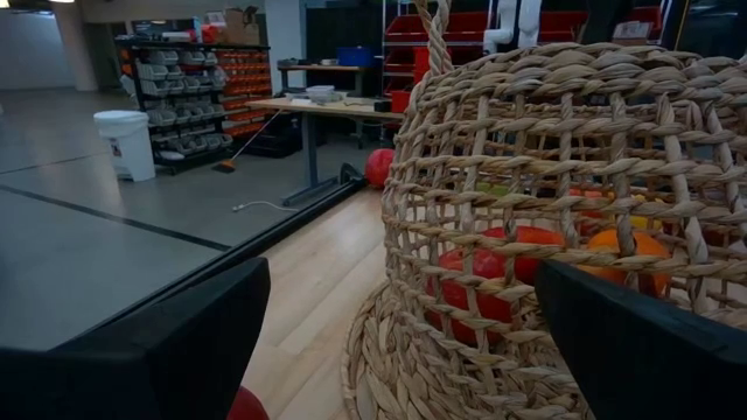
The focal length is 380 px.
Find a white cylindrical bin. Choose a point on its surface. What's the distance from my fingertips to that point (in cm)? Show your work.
Where the fingertips would meet: at (411, 279), depth ≈ 11.0 cm
White cylindrical bin: at (123, 124), depth ≈ 285.1 cm
Ahead = object depth - fingertip depth = 285.1 - 11.0 = 274.1 cm
Right of the fingertips ≈ -194.2 cm
Down from the fingertips ≈ -69.5 cm
Straight-line distance = √(ahead² + right² + down²) = √(274.1² + (-194.2)² + (-69.5)²) = 343.0 cm
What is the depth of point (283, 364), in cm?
30.4
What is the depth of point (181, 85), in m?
3.282
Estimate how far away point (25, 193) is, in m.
2.758
